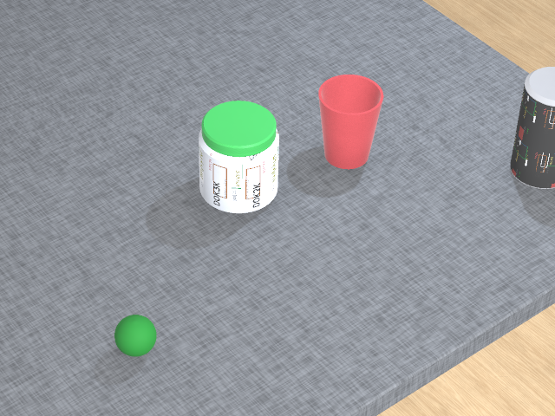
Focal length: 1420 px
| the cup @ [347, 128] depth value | 1.51m |
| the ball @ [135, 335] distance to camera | 1.33m |
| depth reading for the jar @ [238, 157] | 1.45m |
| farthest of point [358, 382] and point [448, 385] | point [448, 385] |
